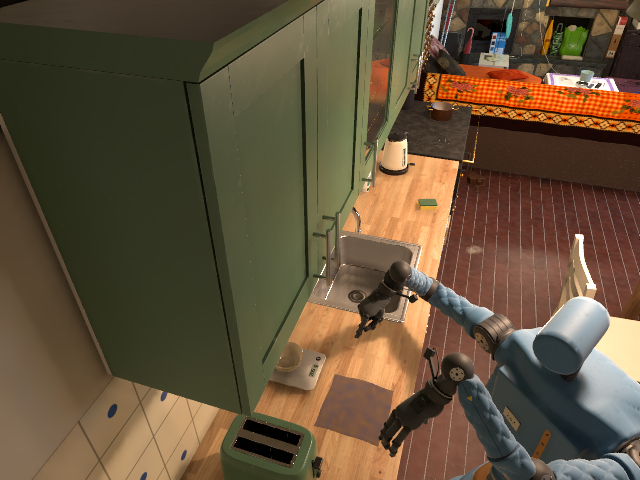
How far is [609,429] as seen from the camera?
118.6 cm

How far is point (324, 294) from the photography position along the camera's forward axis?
2281 millimetres

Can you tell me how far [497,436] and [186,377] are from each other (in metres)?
0.67

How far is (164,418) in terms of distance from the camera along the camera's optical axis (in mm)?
1282

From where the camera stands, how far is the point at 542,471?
1041 mm

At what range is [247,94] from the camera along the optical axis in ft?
2.15

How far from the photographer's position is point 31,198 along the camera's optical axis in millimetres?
746

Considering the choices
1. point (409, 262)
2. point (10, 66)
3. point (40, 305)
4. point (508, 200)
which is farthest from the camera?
point (508, 200)

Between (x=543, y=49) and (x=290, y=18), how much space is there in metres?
7.27

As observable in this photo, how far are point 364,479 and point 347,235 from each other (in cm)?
121.8

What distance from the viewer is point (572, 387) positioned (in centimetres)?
126.7

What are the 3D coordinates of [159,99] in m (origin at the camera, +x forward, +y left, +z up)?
(0.563, 0.188, 0.165)

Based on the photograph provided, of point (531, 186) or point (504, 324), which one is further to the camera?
point (531, 186)

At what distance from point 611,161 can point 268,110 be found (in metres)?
4.49

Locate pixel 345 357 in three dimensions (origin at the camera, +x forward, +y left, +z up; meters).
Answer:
(1.808, -0.096, -0.442)

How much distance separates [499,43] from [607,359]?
646.7 centimetres

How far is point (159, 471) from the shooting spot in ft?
4.30

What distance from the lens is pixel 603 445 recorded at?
3.916ft

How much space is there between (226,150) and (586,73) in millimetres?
6252

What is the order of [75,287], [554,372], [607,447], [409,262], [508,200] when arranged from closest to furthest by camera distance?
1. [75,287]
2. [607,447]
3. [554,372]
4. [409,262]
5. [508,200]

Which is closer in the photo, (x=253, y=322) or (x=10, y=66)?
(x=10, y=66)

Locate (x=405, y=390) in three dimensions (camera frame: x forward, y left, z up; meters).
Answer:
(1.693, -0.301, -0.530)

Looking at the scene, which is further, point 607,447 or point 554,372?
point 554,372
